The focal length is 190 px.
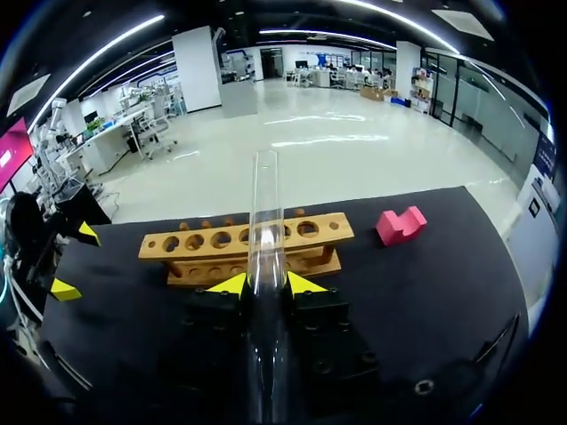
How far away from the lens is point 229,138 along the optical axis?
252.1cm

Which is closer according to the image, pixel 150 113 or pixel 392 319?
pixel 392 319

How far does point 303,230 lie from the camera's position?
209 millimetres

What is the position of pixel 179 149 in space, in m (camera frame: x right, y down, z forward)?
(-1.535, -0.928, 2.373)

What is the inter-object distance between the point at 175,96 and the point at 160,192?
3783mm

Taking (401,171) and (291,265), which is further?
(401,171)

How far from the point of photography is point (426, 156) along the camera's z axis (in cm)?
219.1

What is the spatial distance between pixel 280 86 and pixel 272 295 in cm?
635.4

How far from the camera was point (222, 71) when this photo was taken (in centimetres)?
368.1

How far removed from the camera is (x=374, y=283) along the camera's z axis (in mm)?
223

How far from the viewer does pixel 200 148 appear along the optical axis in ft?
7.719

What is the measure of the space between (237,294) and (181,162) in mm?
2474

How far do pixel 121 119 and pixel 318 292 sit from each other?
3.912 m

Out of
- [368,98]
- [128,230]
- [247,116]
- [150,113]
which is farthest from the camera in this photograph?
[368,98]

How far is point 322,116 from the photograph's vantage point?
3089 millimetres

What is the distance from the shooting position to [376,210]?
32.3cm

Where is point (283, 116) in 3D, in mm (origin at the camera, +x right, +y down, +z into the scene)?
(19, -1763, 3123)

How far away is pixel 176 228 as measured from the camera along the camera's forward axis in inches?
11.49

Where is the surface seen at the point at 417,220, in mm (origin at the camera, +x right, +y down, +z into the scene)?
(221, 16, 252)

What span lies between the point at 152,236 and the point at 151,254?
2.7cm

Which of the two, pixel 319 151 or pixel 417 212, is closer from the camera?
pixel 417 212

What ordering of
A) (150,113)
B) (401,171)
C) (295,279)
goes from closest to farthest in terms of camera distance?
(295,279) < (401,171) < (150,113)

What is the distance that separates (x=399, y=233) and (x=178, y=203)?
1.726 m
